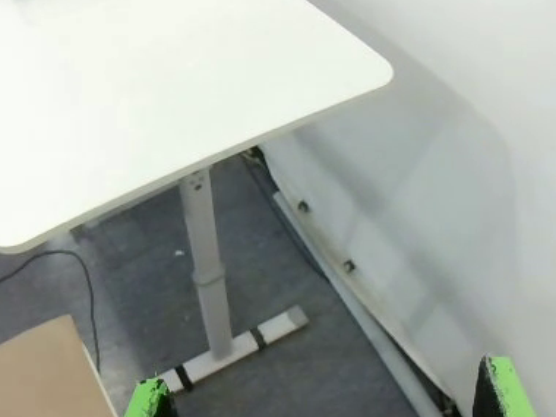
Give an estimate of the distance between the spot at pixel (x=40, y=267) and the spot at pixel (x=416, y=300). (in centimeters)

110.3 centimeters.

Which of the spot at pixel (x=506, y=155) and the spot at pixel (x=294, y=275) is at the front, depth-wise?

The spot at pixel (x=506, y=155).

Camera-to-spot at pixel (x=416, y=300) range? (in centimeters)

117.1 centimeters.

Estimate depth: the spot at pixel (x=40, y=267). (in centimeters)

151.2 centimeters.

